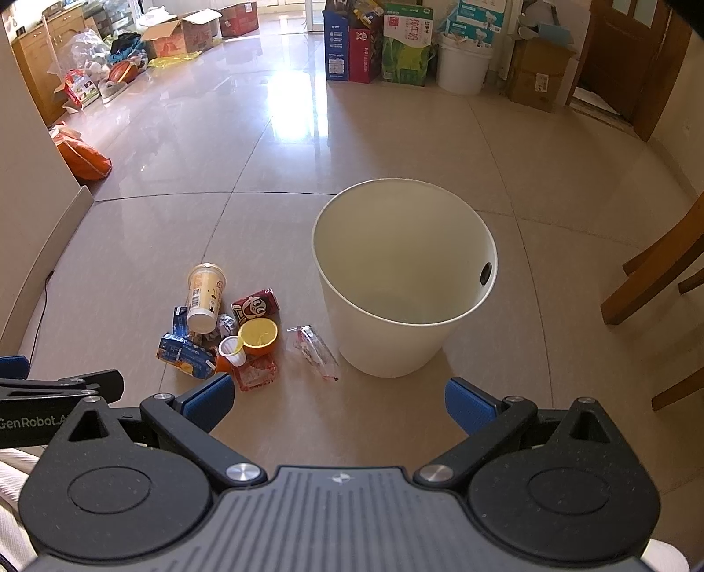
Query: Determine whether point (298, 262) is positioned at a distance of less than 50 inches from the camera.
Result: yep
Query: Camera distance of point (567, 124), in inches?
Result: Roughly 44.8 inches.
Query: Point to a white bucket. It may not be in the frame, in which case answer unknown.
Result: (462, 66)
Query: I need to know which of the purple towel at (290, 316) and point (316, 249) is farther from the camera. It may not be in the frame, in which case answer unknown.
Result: unknown
